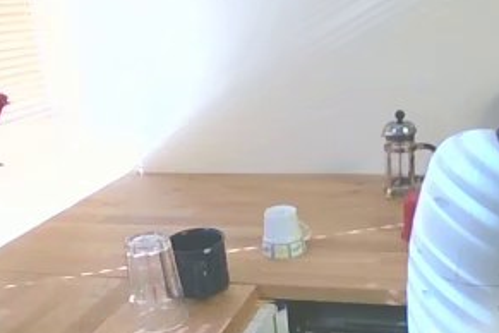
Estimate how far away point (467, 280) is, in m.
0.58
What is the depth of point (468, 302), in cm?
58.2
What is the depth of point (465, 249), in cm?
57.3
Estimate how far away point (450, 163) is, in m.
0.57
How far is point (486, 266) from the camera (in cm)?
57.3
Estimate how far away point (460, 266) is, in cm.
58.4
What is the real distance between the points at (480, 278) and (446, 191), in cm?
8.0
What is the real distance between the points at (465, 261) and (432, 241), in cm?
3.5
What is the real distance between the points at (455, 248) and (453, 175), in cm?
6.1
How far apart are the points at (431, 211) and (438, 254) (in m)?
0.04
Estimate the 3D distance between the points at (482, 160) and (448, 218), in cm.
5.6
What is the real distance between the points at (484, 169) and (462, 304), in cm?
11.7
